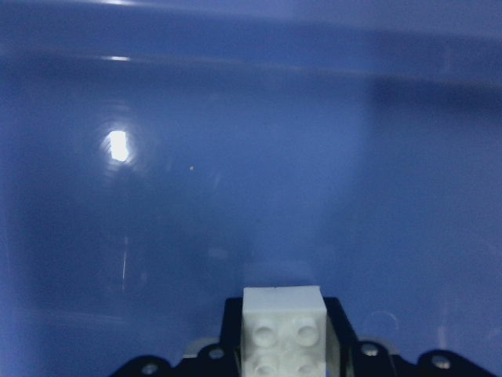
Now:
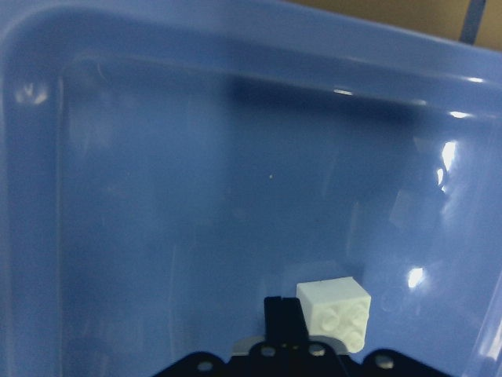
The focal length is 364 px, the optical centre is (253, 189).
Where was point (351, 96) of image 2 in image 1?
[284, 65]
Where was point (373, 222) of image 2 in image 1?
[339, 219]
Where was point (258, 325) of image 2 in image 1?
[206, 334]
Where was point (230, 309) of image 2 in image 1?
[170, 313]
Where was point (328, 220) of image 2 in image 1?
[276, 214]
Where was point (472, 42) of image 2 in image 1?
out of view
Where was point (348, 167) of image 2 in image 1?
[294, 151]
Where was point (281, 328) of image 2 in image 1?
on the gripper
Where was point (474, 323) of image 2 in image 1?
out of view
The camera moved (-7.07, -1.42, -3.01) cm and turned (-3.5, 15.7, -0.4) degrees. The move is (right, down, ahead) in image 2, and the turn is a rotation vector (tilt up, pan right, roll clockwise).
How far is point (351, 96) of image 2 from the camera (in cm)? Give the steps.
Same point in image 1: (284, 65)
Lens distortion: small
Without the rotation = (284, 65) rotated by (3.5, -15.7, 0.4) degrees = (184, 37)
Parallax in x = 184 - 351 = -167 px
Pixels from centre = 184 - 253 = -69 px
Depth = (focal length × move right - pixels from centre × move ahead) / parallax = (364 × (-7.07) - (-69) × (-3.01)) / (-167) = (-2573.48 - 207.69) / (-167) = -2781.17 / (-167) = 16.7 cm
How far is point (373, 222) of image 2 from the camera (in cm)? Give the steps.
Same point in image 1: (339, 219)
Lens distortion: small
Without the rotation = (339, 219) rotated by (3.5, -15.7, 0.4) degrees = (237, 196)
Parallax in x = 237 - 373 = -136 px
Pixels from centre = 237 - 253 = -16 px
Depth = (focal length × move right - pixels from centre × move ahead) / parallax = (364 × (-7.07) - (-16) × (-3.01)) / (-136) = (-2573.48 - 48.16) / (-136) = -2621.64 / (-136) = 19.3 cm
